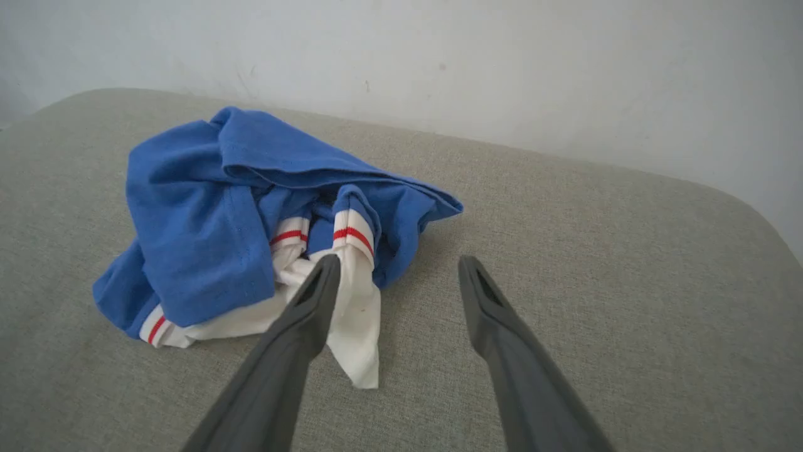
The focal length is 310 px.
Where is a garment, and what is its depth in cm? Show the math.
Pixel: (252, 198)
Endpoints: (227, 336), (315, 138)
Size in pixels = √((315 − 227)² + (336 − 138)²) = 217 px
Real size ≈ 14.9 cm
Depth = focal length × real size ÷ size in pixels = 310 × 14.9 ÷ 217 = 21.3 cm
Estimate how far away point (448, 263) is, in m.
0.256
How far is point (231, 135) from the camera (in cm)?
19.8
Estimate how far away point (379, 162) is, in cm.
35.5
